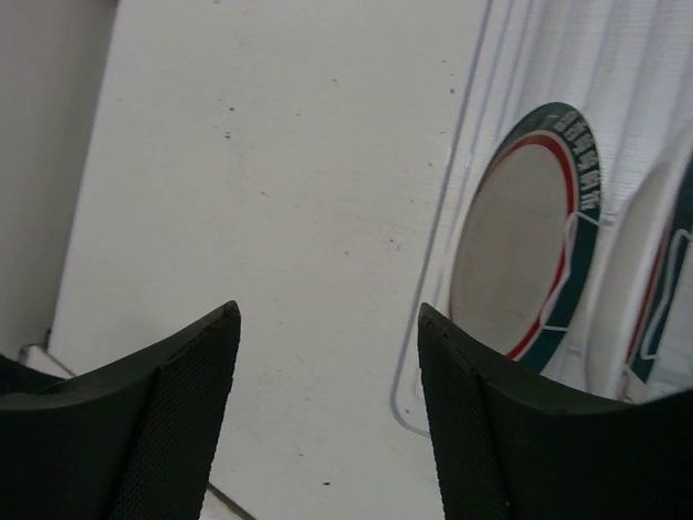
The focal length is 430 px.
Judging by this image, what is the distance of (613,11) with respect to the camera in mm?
357

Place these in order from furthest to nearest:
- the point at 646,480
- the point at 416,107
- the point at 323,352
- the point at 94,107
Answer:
the point at 94,107 > the point at 323,352 > the point at 416,107 > the point at 646,480

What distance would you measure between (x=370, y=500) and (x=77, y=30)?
896 millimetres

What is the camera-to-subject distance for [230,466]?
54.4 centimetres

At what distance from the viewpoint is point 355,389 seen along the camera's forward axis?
458mm

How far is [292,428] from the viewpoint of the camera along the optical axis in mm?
498

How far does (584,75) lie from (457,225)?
0.543 ft

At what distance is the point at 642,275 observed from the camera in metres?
0.174

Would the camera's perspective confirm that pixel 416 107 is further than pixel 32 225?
No

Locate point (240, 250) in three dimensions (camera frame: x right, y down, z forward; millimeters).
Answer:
(-137, -13, 558)

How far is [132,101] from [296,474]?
0.628 metres

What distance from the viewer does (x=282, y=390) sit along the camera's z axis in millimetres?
509

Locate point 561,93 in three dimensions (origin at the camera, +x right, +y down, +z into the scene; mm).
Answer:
(187, -145, 374)

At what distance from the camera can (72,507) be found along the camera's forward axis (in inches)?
2.47

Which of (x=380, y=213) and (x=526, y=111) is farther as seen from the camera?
(x=380, y=213)

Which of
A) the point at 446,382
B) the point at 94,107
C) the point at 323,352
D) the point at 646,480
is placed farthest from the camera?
the point at 94,107

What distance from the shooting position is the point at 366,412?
17.70 inches

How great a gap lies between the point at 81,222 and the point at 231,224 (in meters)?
0.380

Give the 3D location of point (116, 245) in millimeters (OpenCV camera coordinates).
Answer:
(-380, -24, 705)

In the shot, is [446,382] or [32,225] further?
[32,225]

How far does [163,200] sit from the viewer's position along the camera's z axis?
64.9 cm

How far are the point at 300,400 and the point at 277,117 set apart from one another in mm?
346

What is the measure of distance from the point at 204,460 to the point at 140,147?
27.03 inches
